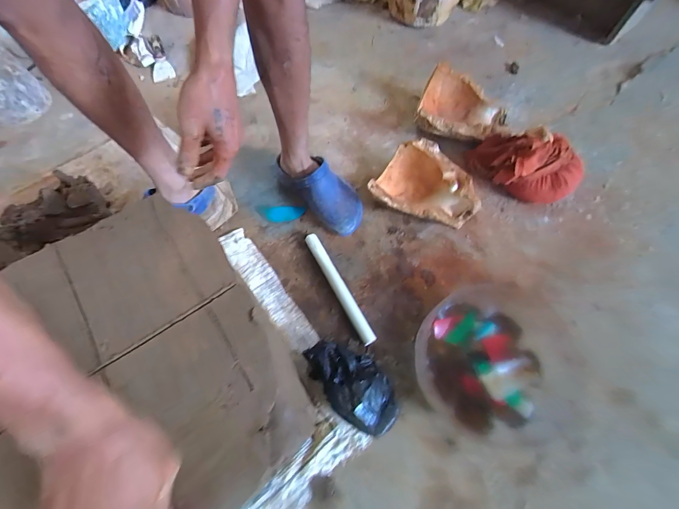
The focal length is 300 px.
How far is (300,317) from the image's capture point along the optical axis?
0.620 m

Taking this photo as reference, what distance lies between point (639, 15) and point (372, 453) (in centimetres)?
159.0

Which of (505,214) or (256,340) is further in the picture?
(505,214)

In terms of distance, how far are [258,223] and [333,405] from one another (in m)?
0.433

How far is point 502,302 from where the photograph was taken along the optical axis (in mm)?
548

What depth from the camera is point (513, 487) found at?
1.607ft

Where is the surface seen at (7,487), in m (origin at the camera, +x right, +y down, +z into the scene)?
(-0.324, 0.228, 0.295)

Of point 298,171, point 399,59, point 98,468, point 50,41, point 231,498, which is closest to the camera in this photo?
point 98,468

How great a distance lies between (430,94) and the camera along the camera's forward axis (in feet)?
2.673

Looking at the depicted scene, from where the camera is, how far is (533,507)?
484 mm

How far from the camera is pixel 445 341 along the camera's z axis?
0.567 metres

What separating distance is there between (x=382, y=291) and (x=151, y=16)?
120.2 cm

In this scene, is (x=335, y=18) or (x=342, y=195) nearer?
(x=342, y=195)

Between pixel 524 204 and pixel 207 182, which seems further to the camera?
pixel 524 204

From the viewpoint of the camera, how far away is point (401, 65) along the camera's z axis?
100.0cm

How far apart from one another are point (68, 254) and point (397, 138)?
0.720 metres

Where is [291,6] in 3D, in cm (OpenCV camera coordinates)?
(-6.5, -34.0, 41.3)

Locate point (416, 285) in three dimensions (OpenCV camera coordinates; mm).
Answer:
(166, 67, 652)

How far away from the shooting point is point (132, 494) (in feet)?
0.738

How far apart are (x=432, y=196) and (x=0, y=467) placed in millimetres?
768

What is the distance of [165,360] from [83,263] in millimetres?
188

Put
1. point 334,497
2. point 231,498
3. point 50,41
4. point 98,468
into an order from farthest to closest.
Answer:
1. point 334,497
2. point 50,41
3. point 231,498
4. point 98,468

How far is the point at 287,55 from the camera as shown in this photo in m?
0.457
